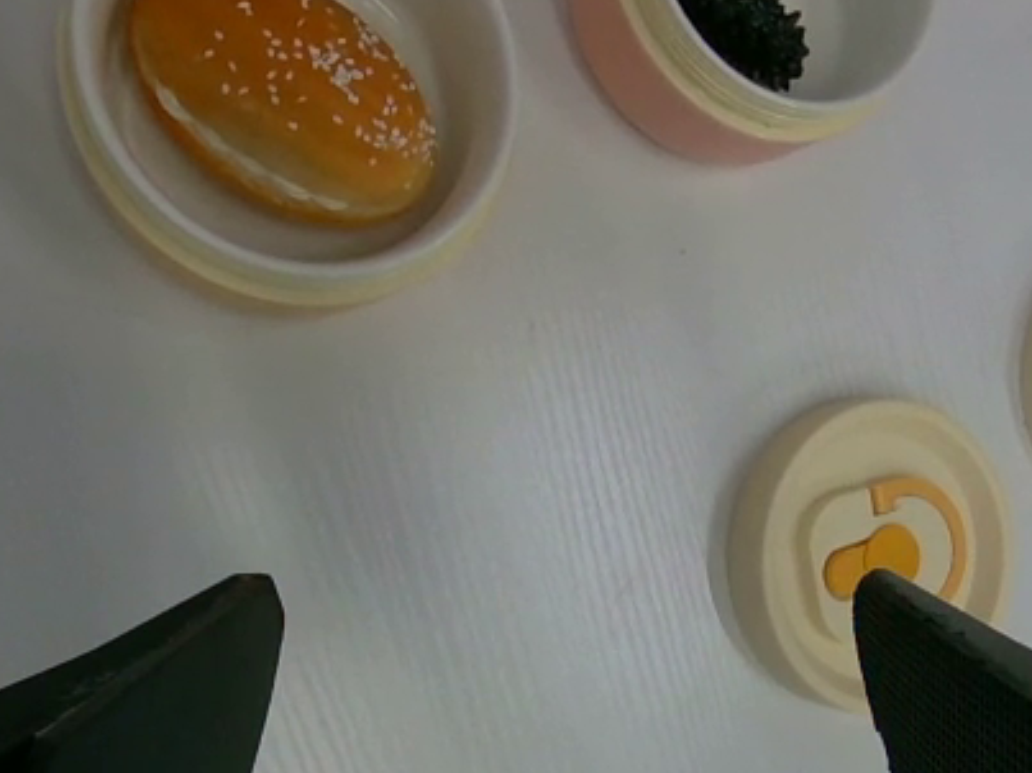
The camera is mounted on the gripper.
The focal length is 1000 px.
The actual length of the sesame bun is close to 81 millimetres.
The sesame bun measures 53 millimetres across.
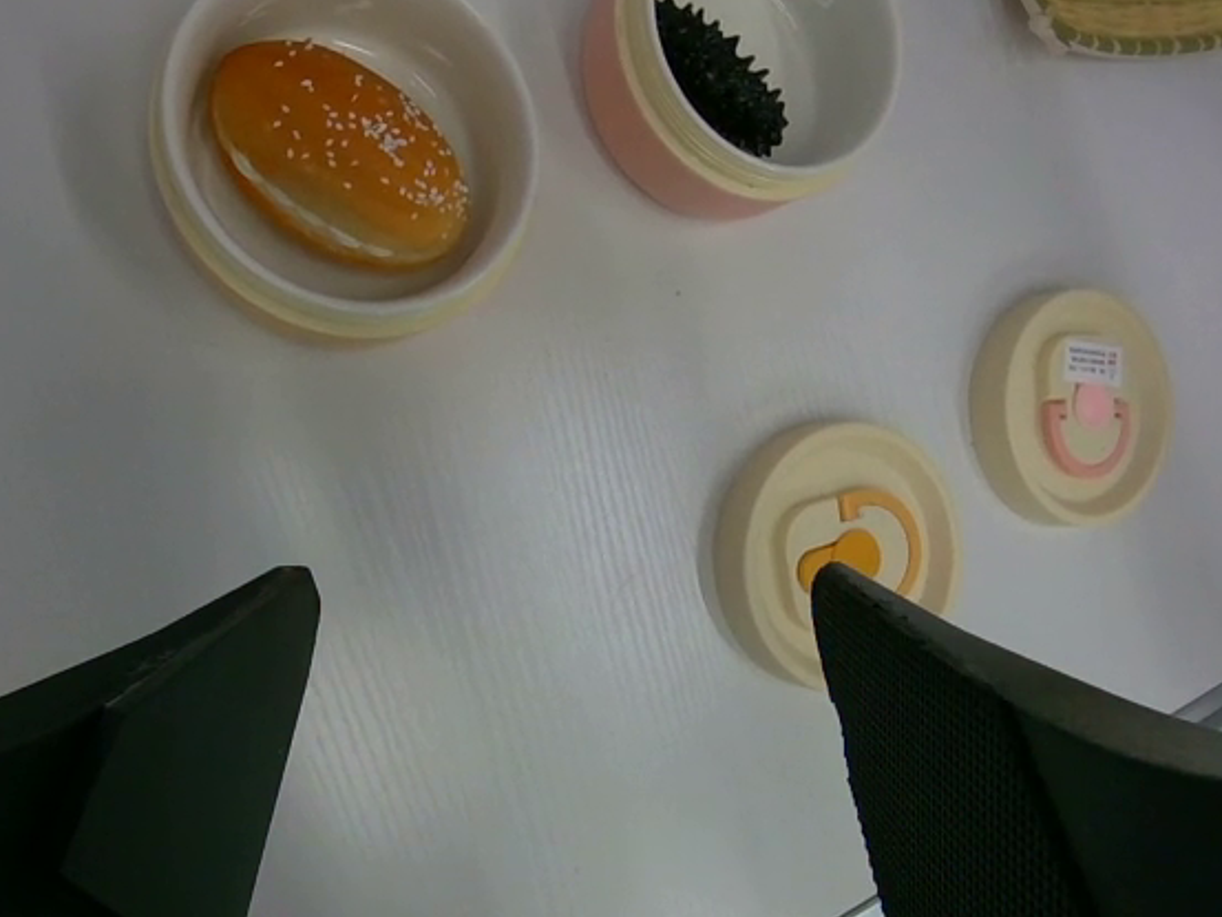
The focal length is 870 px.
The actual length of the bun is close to 83 millimetres.
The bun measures 53 millimetres across.
